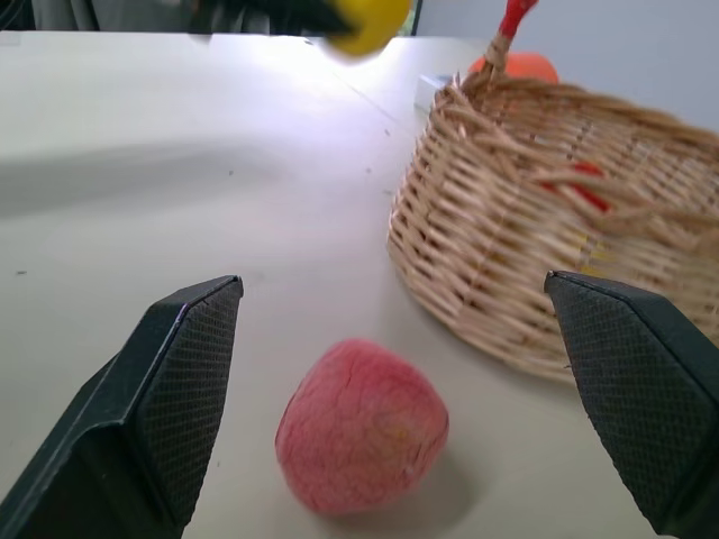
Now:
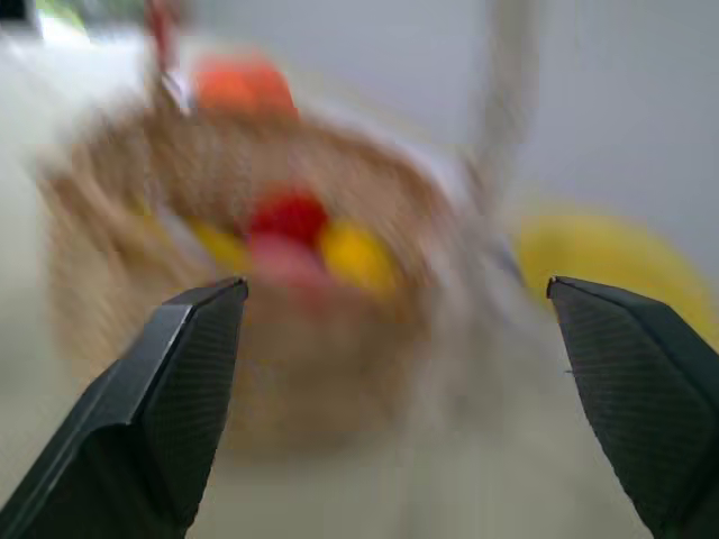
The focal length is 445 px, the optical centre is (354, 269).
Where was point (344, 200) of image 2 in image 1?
[613, 160]
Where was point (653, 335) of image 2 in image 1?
on the gripper
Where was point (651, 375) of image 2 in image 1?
on the gripper
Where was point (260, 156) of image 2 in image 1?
[537, 111]
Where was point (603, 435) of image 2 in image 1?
on the gripper
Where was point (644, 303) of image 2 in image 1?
on the gripper
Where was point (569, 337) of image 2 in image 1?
on the gripper
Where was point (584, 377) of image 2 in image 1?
on the gripper
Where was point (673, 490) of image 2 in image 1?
on the gripper
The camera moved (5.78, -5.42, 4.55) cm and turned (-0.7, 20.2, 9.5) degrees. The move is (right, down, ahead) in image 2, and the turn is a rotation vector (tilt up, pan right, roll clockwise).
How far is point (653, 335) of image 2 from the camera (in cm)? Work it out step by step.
Same point in image 1: it moves with the camera, so can't triangulate
Estimated depth ≈ 6.8 cm
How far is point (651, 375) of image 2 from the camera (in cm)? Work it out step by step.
Same point in image 1: it moves with the camera, so can't triangulate
Estimated depth ≈ 6.7 cm
